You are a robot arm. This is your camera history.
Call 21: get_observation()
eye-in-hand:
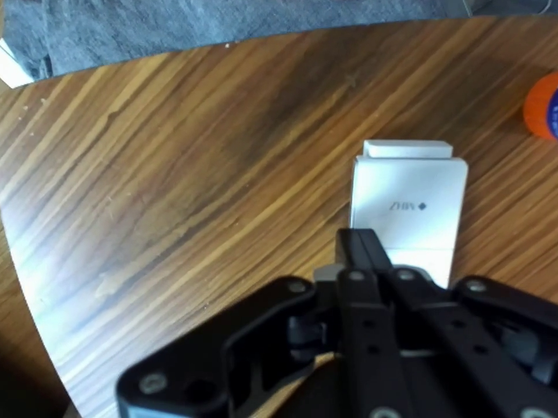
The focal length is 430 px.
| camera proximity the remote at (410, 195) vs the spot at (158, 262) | The remote at (410, 195). |
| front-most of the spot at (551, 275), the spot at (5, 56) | The spot at (551, 275). |
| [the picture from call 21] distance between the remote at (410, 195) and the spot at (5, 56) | 79.9 centimeters. |
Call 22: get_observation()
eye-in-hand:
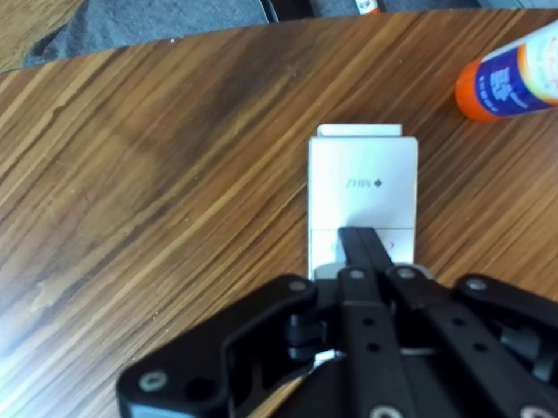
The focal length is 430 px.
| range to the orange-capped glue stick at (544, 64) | 12.7 centimeters. |
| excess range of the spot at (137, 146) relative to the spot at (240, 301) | 6.7 centimeters. |
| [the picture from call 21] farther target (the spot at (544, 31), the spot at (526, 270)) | The spot at (526, 270). |
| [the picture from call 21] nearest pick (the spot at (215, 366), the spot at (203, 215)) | The spot at (215, 366). |
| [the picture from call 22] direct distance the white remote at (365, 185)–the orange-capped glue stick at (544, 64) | 7.0 centimeters. |
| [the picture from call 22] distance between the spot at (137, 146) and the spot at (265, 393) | 11.6 centimeters. |
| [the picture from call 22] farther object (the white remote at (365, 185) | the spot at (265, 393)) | The white remote at (365, 185). |
